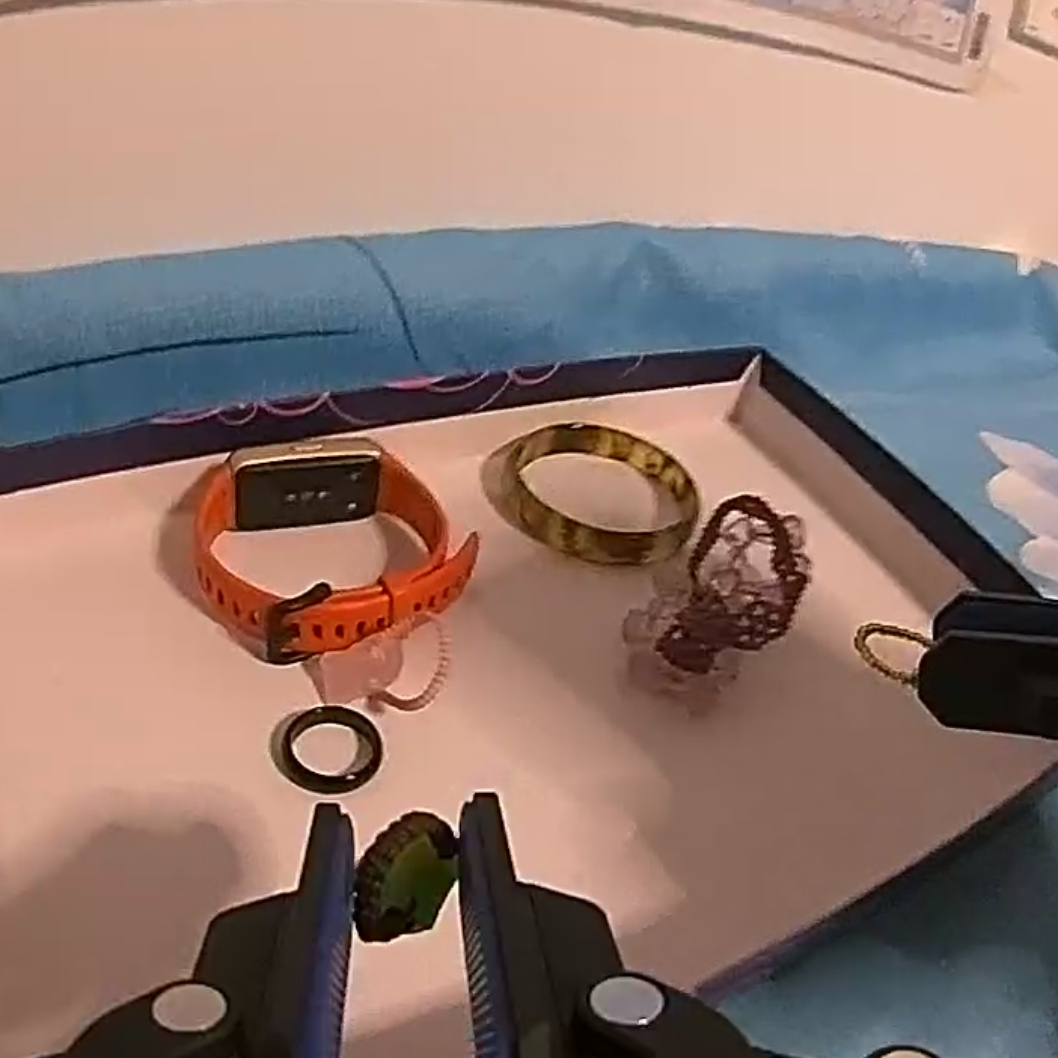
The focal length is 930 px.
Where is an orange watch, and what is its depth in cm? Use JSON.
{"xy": [344, 480], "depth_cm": 25.2}
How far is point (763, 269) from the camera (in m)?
0.381
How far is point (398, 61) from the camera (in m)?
0.286
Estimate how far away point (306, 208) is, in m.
0.311
